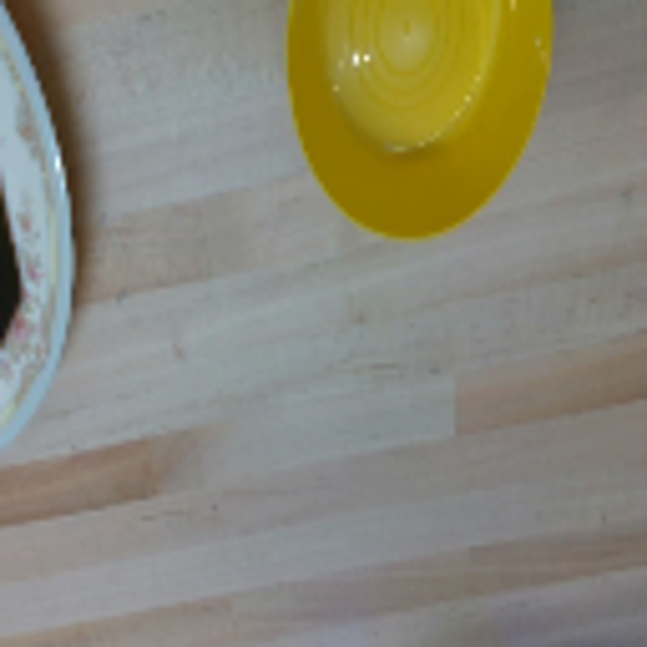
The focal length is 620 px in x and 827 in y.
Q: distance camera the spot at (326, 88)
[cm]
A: 31.2cm
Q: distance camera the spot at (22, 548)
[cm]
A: 43.1cm
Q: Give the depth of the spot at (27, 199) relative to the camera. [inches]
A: 13.0in
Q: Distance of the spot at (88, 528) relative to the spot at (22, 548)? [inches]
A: 1.9in
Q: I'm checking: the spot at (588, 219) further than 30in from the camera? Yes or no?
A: No
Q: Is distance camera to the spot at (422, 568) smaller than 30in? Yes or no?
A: Yes
